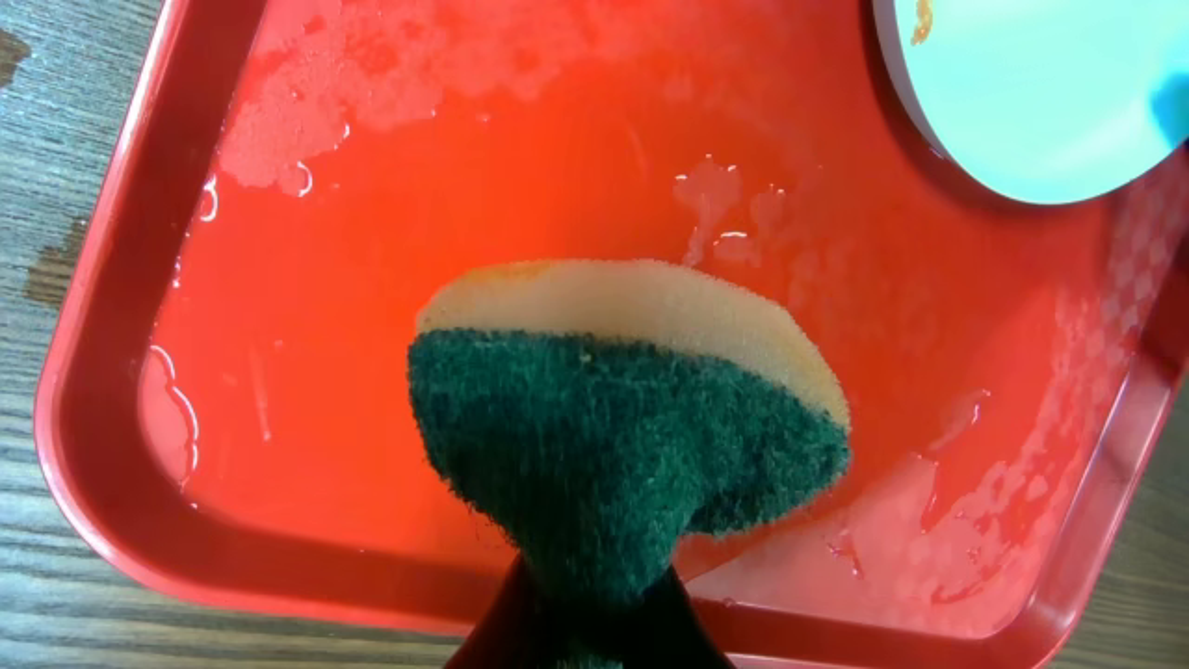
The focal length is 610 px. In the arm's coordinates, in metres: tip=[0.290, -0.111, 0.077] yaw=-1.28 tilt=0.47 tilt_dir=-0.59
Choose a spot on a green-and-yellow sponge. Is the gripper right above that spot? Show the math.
Green-and-yellow sponge: pixel (623, 419)
Spot straight below the gripper: (481, 404)
Error right in the picture ≈ -0.005 m (measured parallel to the ground, though from here the point appears right of the landing spot)
Error up in the picture ≈ 0.028 m (measured parallel to the ground, though from here the point appears below the landing spot)
Picture right, in the arm's axes = (cos(yaw), sin(yaw)) = (cos(-1.28), sin(-1.28)) = (0.287, -0.958)
Picture up, in the arm's axes = (-sin(yaw), cos(yaw)) = (0.958, 0.287)
Move = error right × picture right + error up × picture up = -0.005 × (0.287, -0.958) + 0.028 × (0.958, 0.287) = (0.025, 0.013) m
New position = tip + move = (0.290, -0.111) + (0.025, 0.013) = (0.315, -0.098) m
Distance to move = √(0.025² + 0.013²) = 0.028 m
Lined up (within 0.02 m)? 0.028 ≥ 0.02, so no
